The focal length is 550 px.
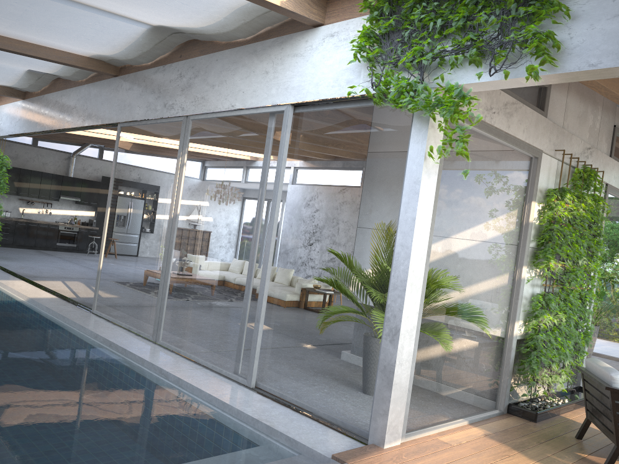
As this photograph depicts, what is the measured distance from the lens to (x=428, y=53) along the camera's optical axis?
13.2 feet

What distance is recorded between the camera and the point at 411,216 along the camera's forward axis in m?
4.12

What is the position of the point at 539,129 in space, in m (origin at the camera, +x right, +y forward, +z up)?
(2.25, 5.39, 1.00)

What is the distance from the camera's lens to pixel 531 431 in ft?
16.5

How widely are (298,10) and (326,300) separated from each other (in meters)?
2.54

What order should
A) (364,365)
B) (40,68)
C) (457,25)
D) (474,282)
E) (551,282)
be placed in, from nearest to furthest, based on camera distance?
(457,25) < (364,365) < (474,282) < (551,282) < (40,68)

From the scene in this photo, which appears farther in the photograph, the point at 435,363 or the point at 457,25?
the point at 435,363

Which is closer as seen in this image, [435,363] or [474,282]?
[435,363]

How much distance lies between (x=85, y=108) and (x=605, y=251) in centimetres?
769

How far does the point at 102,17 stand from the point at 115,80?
2036mm

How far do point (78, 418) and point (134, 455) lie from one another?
754 millimetres

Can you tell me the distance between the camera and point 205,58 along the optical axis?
6.37 metres

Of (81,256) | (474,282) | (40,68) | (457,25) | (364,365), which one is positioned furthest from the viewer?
(81,256)

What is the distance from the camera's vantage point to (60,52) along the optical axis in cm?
745

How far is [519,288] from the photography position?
546cm

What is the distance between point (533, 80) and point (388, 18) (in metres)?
1.38

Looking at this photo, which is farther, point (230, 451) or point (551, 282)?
point (551, 282)

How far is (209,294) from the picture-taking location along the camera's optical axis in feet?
19.2

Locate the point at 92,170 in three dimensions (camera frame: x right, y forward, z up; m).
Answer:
(-6.95, 17.64, 1.96)

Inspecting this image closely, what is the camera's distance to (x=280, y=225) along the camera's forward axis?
5297 millimetres

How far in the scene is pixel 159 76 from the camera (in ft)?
23.3

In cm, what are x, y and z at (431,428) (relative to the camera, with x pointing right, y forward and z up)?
(102, 460, -165)

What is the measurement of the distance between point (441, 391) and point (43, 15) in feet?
18.4
